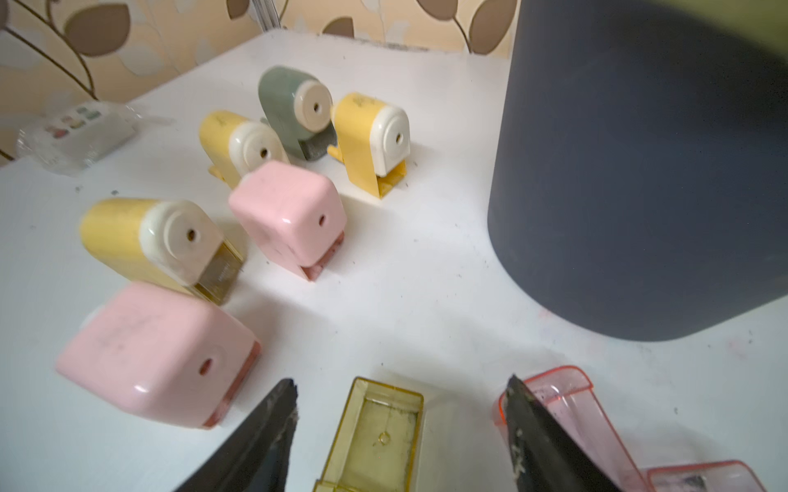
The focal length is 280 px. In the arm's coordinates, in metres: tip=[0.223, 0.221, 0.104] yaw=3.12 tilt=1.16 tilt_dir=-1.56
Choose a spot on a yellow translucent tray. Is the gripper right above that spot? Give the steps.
Yellow translucent tray: pixel (384, 435)
Spot straight below the gripper: (413, 437)
Error right in the image ≈ -0.018 m
Error up in the image ≈ 0.002 m
Image right, in the arm's axes = (cos(yaw), sin(yaw)) = (cos(3.12), sin(3.12)) = (-1.000, 0.022)
Image up, in the arm's axes = (-sin(yaw), cos(yaw)) = (-0.022, -1.000)
Move = error right * image right + error up * image up = -0.018 * (-1.000, 0.022) + 0.002 * (-0.022, -1.000) = (0.018, -0.002) m
New position = tip + move = (0.223, 0.221) + (0.018, -0.002) = (0.241, 0.219) m
Length of the move = sqrt(0.018^2 + (-0.002)^2) = 0.018 m
Lined up (within 0.02 m)? 0.018 < 0.02, so yes
